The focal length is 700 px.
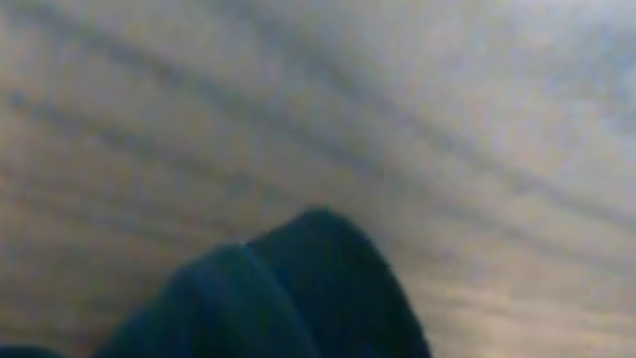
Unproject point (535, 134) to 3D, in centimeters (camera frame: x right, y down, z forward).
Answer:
(4.8, -1.0, 16.5)

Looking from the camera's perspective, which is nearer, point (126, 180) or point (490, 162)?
point (126, 180)

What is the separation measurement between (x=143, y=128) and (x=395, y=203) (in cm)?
5.2

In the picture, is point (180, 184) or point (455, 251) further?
point (455, 251)

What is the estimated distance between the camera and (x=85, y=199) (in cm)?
11.0

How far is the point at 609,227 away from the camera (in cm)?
17.0

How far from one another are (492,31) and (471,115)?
2.2cm

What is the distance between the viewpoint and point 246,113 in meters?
0.129

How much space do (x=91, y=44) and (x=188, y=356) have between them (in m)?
0.055

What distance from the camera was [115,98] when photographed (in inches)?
4.61

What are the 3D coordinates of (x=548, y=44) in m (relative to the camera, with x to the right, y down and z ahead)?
(0.053, -0.031, 0.174)

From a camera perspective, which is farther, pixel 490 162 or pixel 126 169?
pixel 490 162

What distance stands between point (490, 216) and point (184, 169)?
0.223 feet

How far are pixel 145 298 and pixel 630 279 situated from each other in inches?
4.57

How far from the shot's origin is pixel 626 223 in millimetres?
173

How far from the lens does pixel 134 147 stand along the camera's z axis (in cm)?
11.7

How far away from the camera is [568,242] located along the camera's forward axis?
0.532ft

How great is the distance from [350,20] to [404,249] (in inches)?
1.86

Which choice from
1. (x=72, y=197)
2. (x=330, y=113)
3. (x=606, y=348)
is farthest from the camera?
(x=606, y=348)

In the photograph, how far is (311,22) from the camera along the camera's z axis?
0.141m

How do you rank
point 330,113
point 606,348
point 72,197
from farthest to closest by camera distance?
point 606,348
point 330,113
point 72,197

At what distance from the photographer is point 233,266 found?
0.112 meters

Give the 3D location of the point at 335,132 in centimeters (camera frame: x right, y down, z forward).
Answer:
(0.3, -0.9, 13.8)
